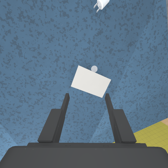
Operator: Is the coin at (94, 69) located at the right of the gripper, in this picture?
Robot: Yes.
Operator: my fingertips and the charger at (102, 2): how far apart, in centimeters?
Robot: 26.4 cm.
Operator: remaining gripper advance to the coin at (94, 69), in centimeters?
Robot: 15.2 cm.
